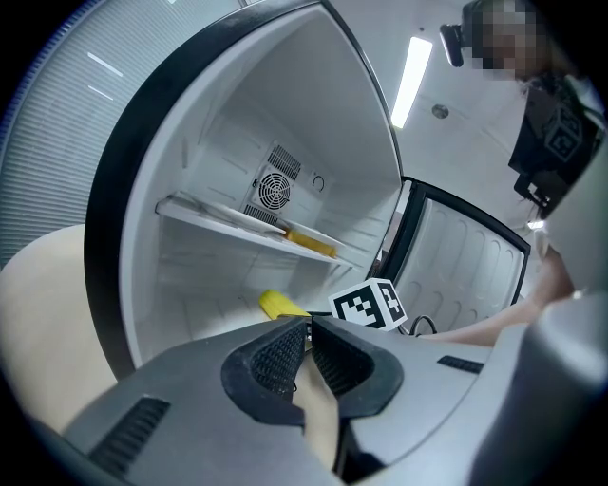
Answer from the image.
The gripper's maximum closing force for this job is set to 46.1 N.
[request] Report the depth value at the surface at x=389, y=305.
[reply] 146 mm
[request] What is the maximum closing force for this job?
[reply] The maximum closing force is 46.1 N.
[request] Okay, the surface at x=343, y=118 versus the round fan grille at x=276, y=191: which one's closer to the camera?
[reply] The surface at x=343, y=118
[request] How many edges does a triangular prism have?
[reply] A triangular prism has nine edges.
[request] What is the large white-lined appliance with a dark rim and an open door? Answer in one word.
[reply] Fridge
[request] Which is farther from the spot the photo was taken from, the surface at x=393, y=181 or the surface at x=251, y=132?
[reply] The surface at x=393, y=181
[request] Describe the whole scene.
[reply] A gripper with black ridged jaws is in front of a small, open fridge with a white interior. Inside are a shelf, a vent and a couple of yellow items, and a white cube with black markers is near the jaws. A person with a blurred face is at the upper right, under a ceiling light.
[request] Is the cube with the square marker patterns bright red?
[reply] No, it's white with black patterns.
